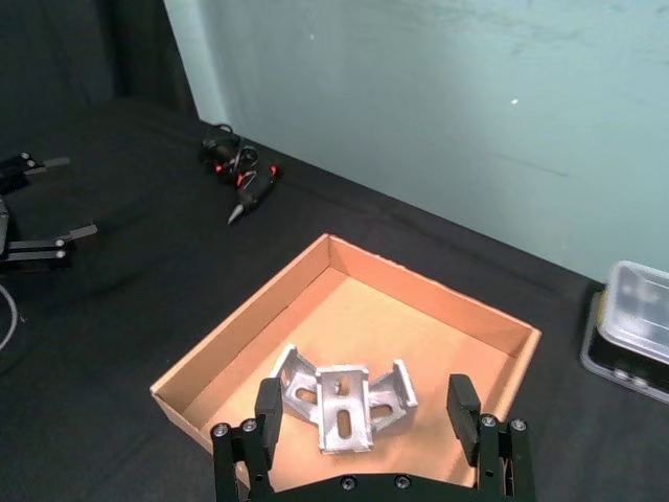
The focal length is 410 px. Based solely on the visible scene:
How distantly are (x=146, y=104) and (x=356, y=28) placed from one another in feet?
1.270

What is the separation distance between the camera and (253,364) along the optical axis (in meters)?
0.332

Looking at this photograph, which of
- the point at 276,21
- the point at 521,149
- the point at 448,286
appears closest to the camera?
the point at 448,286

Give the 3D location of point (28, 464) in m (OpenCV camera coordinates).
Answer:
(-0.207, 0.145, 0.278)

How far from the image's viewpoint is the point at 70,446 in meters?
0.287

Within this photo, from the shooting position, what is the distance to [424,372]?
1.071 feet

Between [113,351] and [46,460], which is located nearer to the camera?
[46,460]

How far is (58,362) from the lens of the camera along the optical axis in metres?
0.335

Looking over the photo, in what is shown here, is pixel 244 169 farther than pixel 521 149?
No

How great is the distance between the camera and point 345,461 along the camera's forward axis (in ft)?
0.905

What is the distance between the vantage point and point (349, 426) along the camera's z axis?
286 mm

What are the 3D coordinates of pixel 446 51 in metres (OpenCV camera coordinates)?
(0.175, -0.309, 0.632)

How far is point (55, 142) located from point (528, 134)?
711 mm

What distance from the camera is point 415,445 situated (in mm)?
284

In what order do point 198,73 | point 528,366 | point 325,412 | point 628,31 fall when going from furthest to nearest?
point 198,73 → point 628,31 → point 528,366 → point 325,412

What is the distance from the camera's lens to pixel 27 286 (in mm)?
397

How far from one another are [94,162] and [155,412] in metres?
0.412

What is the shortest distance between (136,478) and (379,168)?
696 millimetres

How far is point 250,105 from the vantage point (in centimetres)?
100.0

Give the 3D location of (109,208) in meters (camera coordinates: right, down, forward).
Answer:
(-0.268, -0.052, 0.489)

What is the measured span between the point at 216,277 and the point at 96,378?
13.3 cm

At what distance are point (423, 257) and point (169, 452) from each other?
28.4 centimetres
